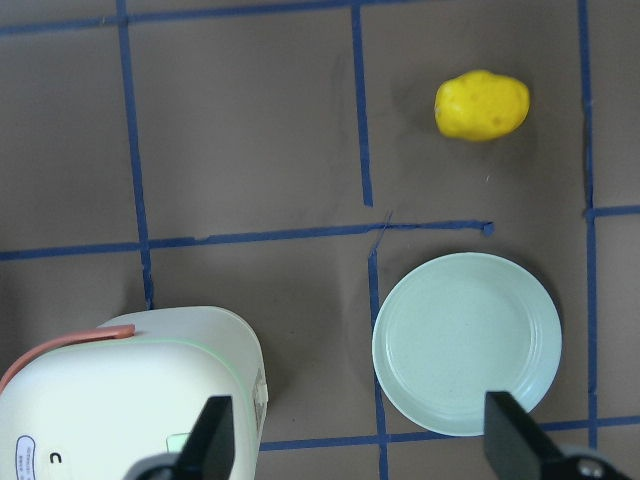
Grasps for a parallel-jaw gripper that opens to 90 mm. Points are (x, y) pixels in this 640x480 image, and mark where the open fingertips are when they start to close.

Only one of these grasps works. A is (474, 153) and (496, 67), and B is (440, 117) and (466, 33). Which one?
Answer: A

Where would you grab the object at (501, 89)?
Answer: [[466, 150], [489, 66]]

